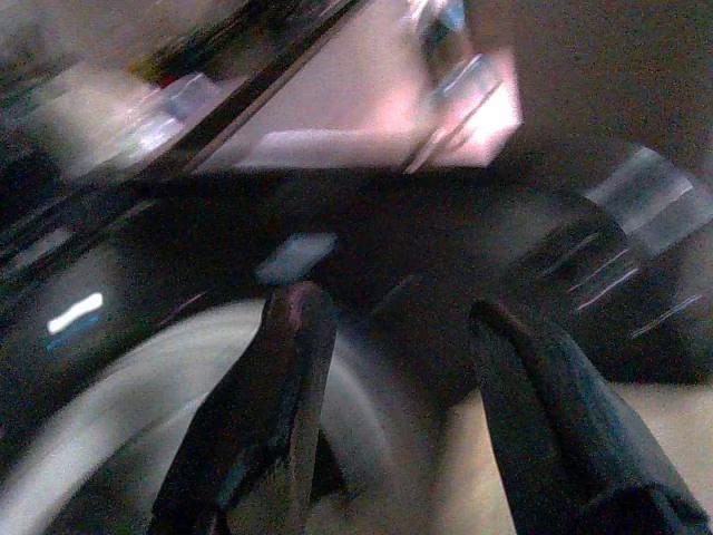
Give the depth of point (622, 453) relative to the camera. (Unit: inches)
about 2.3 inches
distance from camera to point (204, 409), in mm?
about 68 millimeters
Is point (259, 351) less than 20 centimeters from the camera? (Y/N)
Y
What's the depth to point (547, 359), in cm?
about 7.2 centimeters
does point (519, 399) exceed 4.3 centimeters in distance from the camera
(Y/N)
Y
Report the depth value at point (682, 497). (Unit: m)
about 0.058 meters
